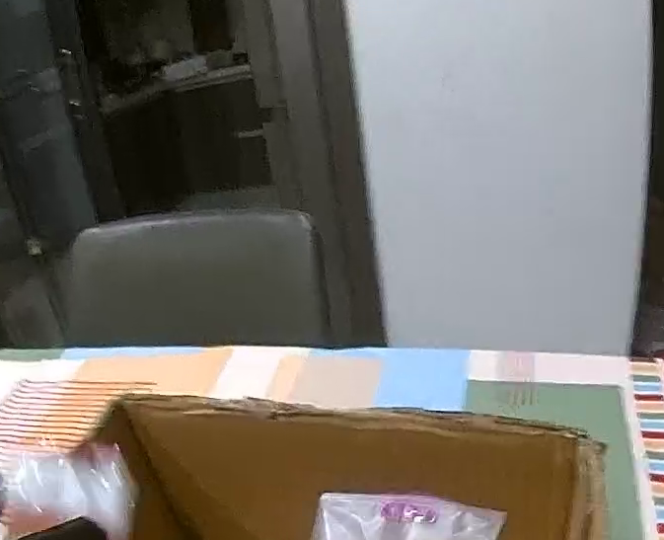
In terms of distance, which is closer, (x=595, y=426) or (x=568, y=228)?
(x=595, y=426)

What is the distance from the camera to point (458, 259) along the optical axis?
53.12 inches

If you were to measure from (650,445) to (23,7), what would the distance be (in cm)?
173.9

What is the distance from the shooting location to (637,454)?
0.393m

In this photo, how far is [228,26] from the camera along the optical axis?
3.580m

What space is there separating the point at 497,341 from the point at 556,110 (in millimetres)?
572

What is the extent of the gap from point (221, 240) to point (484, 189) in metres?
0.737

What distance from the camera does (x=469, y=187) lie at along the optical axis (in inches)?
49.89

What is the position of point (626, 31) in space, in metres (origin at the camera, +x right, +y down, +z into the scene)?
(0.541, -0.498, 1.028)

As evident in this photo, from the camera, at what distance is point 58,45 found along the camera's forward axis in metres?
1.432

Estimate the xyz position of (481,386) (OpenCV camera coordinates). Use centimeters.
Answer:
(12.8, 9.7, 50.0)

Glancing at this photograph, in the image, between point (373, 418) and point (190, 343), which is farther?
point (190, 343)

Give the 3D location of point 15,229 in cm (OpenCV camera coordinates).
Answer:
(-100.4, -18.0, 176.5)

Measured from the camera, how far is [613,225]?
1.211 meters

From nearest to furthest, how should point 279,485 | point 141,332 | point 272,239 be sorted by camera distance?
point 279,485, point 272,239, point 141,332

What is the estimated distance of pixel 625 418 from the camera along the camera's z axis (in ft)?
1.418

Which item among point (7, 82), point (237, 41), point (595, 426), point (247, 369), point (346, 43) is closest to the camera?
point (595, 426)

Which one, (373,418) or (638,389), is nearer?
(373,418)

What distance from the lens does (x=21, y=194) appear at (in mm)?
1708

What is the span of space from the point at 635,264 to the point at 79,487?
51.14 inches

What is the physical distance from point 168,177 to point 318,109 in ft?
7.846

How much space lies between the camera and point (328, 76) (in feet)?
4.077

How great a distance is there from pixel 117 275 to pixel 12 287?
1406mm
